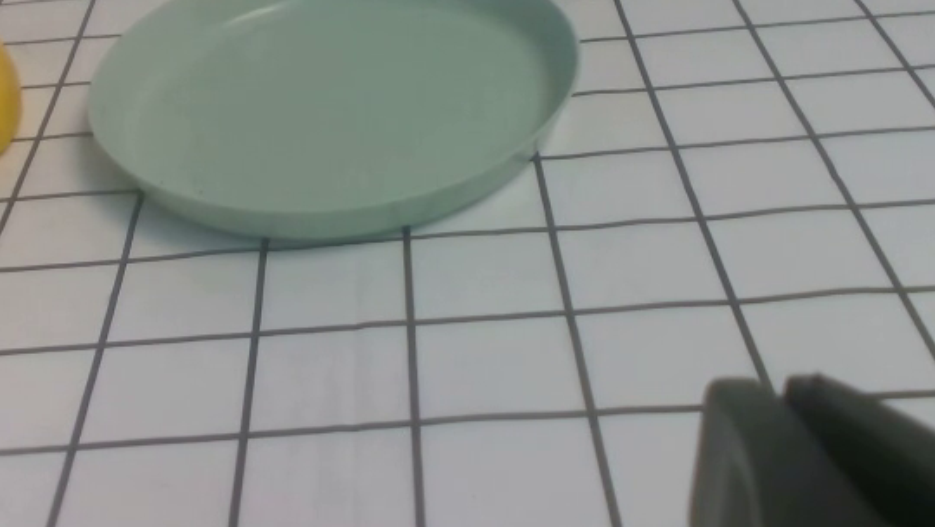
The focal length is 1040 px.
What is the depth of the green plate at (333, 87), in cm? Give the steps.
Real size ≈ 18.4 cm
Opposite edges: (92, 129), (579, 65)
Apparent size = √((579 - 92)² + (129 - 65)²) = 491 px
Distance from the camera = focal length · real size / apparent size = 1040 · 18.4 / 491 = 39.0 cm
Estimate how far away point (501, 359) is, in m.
0.30
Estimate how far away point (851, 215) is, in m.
0.34
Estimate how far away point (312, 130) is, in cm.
39.4
